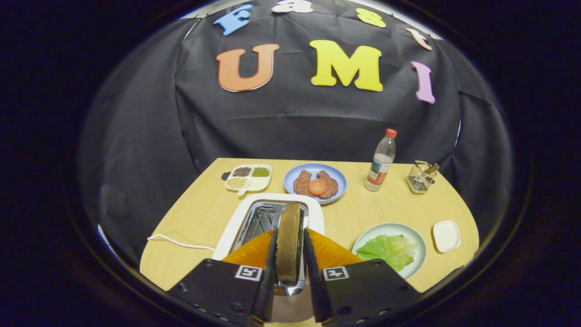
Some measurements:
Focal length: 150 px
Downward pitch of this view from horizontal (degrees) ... 34
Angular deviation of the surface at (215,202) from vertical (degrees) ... 90
